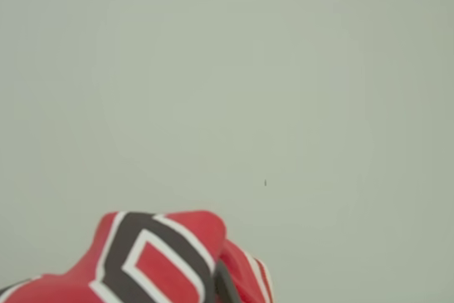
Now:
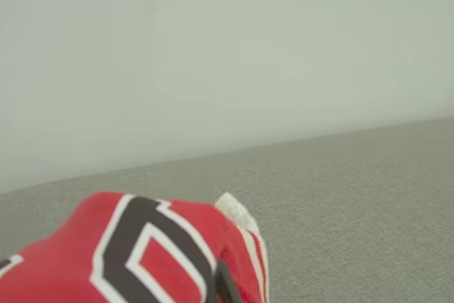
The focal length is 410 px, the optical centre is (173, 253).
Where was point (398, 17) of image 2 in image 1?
[371, 272]
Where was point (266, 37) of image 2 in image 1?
[272, 286]
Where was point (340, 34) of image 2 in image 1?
[327, 283]
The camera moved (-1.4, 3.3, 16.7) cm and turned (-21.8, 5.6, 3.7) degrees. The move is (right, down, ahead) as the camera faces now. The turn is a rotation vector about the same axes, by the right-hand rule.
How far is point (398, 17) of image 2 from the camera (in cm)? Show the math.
Same point in image 1: (371, 272)
Lens distortion: too large to triangulate
Depth by eye ≈ 43.8 cm
